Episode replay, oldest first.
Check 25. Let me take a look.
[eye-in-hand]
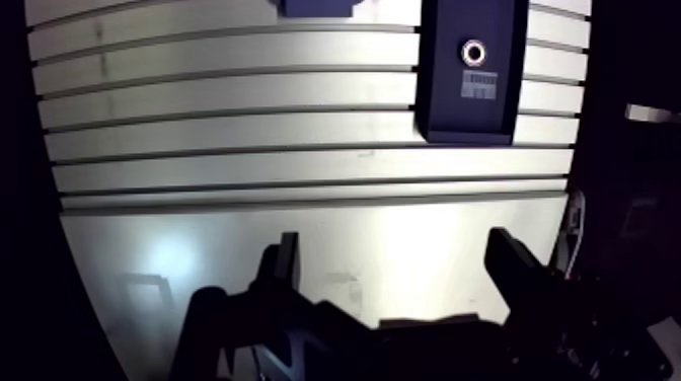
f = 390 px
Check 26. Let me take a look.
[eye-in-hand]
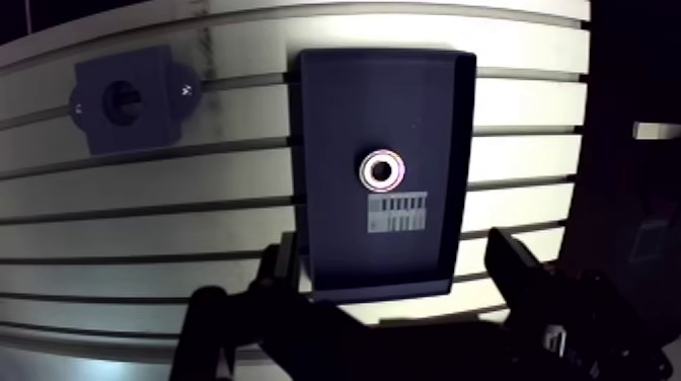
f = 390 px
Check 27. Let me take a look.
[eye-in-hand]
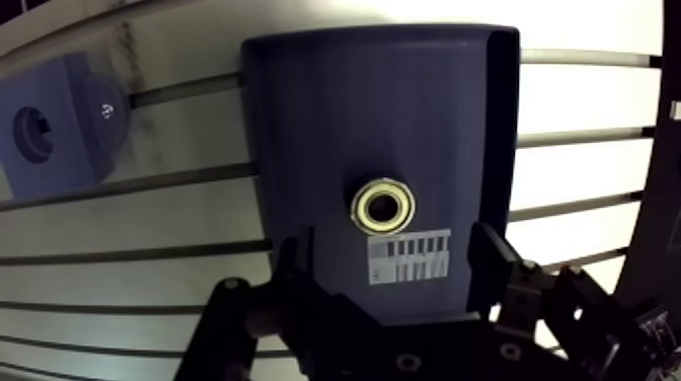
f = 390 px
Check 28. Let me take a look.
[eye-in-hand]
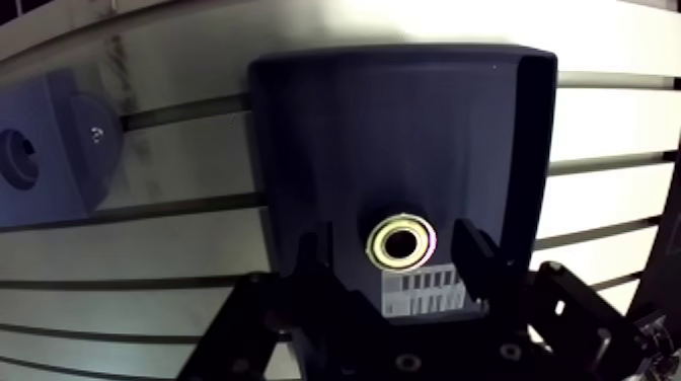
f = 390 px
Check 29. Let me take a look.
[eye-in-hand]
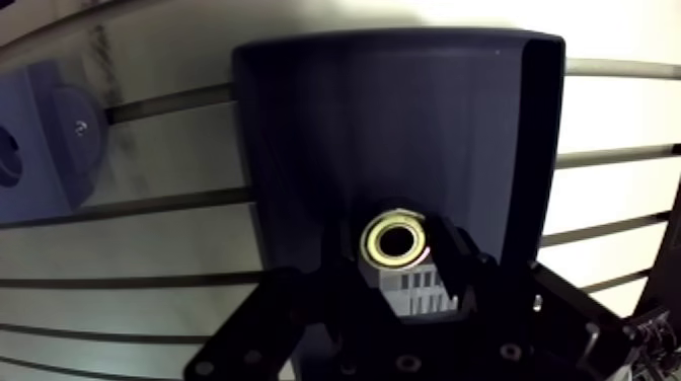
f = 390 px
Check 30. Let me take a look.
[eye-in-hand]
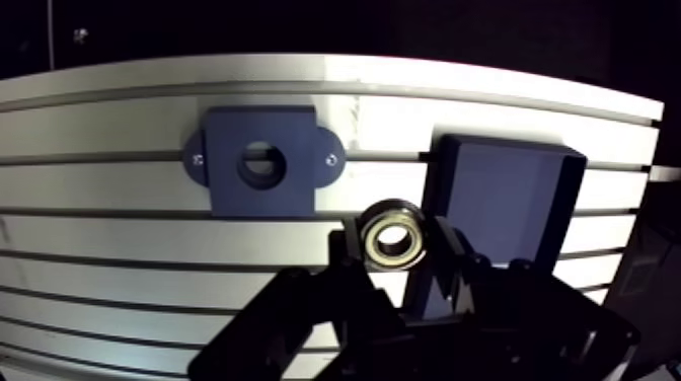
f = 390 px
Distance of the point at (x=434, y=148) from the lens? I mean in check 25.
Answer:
That's 503 mm.
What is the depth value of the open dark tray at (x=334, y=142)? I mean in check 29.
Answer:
166 mm or so.
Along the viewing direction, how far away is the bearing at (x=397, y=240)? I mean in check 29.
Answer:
I'd say 181 mm.
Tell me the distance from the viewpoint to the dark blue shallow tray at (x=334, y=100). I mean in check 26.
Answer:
284 mm, roughly.
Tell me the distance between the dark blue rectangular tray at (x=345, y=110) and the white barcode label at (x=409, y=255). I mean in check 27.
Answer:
Somewhere around 96 mm.
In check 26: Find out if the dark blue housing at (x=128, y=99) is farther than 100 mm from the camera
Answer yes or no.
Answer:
Yes.
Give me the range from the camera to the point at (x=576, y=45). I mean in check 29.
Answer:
148 mm or so.
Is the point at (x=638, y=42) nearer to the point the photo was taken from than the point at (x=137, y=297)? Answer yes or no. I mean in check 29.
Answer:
Yes.
